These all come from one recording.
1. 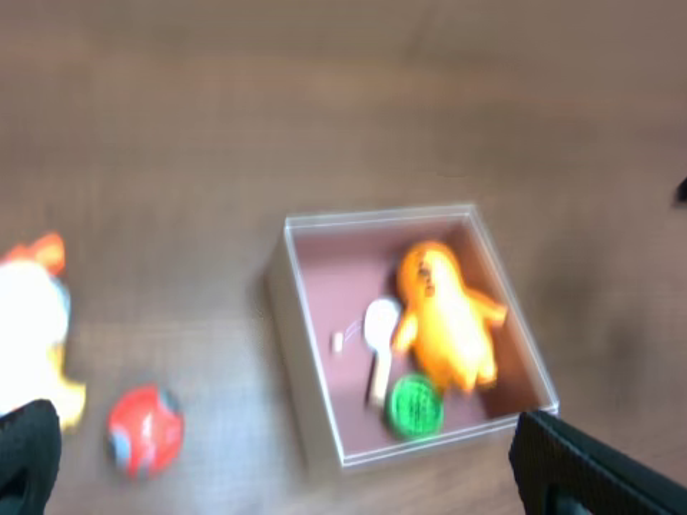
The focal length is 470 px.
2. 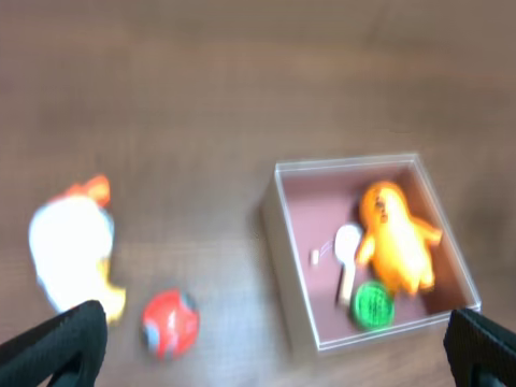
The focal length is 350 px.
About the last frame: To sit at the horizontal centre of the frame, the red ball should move right.
